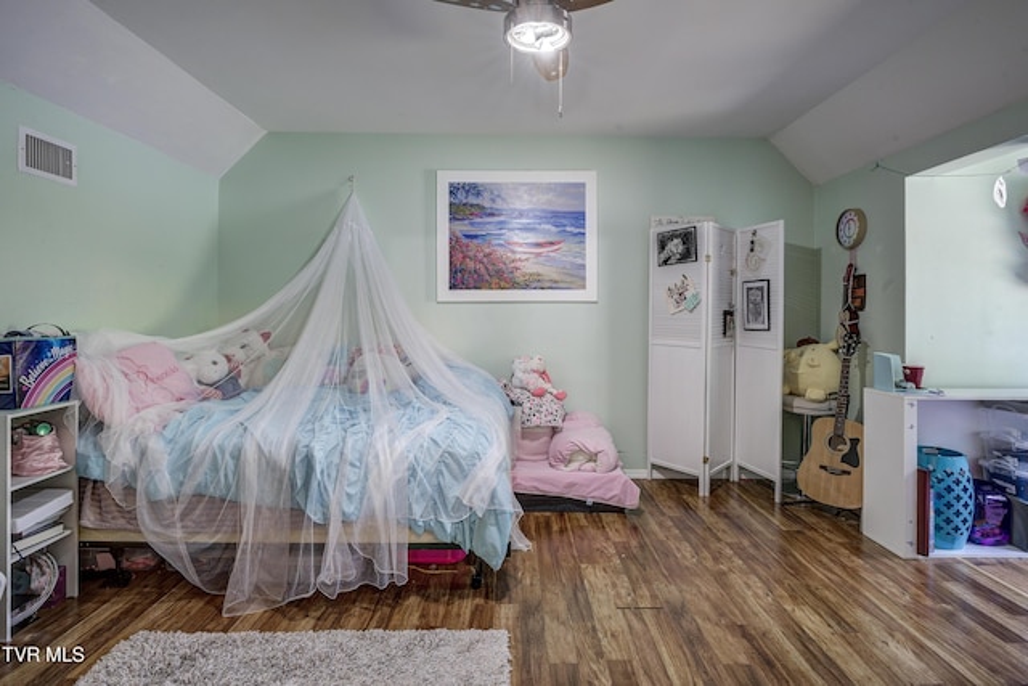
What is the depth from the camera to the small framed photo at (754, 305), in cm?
398.2
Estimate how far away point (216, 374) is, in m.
3.082
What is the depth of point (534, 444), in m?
3.906
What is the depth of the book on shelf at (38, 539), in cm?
228.9
